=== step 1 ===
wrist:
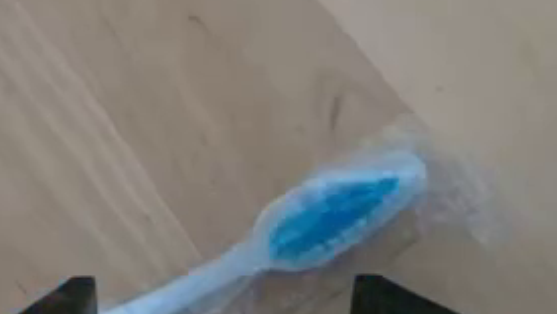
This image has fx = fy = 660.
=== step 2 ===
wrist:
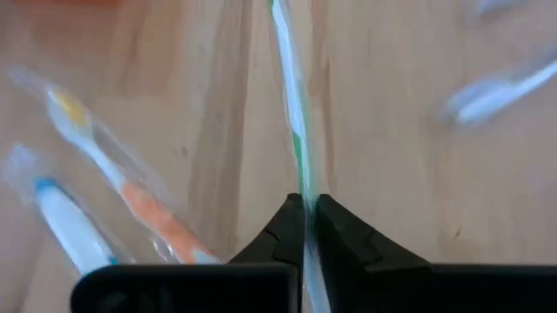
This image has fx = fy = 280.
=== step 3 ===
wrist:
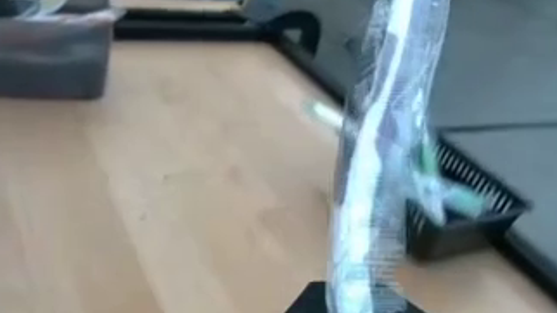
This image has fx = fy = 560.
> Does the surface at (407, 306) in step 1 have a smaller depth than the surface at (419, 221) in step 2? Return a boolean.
true
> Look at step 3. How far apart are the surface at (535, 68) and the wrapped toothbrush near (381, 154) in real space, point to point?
172.8 inches
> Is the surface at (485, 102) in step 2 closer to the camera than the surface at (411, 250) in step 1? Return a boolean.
false
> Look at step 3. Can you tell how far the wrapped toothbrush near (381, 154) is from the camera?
4.0 inches
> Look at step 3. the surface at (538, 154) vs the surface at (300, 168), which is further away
the surface at (538, 154)
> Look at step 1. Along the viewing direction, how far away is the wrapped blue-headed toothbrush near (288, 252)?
4.9 inches
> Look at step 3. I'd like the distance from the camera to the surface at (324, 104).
27.3 inches
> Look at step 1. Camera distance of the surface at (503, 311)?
4.7 inches
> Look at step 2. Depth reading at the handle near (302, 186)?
5.4 inches
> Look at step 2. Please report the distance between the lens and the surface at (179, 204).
5.4 inches
